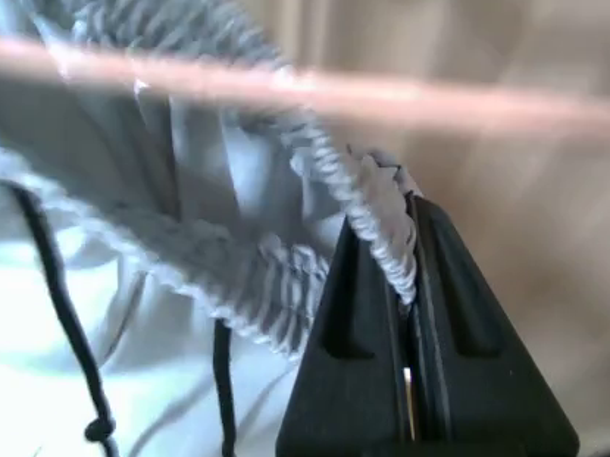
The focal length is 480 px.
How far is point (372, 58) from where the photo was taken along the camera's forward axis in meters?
0.579

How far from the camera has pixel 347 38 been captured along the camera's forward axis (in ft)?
1.899

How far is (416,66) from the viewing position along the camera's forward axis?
1.819ft

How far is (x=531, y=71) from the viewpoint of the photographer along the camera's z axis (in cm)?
48.4

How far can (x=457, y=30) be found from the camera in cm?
49.7

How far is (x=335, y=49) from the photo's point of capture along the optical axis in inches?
23.60

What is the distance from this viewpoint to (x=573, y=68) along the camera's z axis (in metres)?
0.454

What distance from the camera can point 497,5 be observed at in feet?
1.501
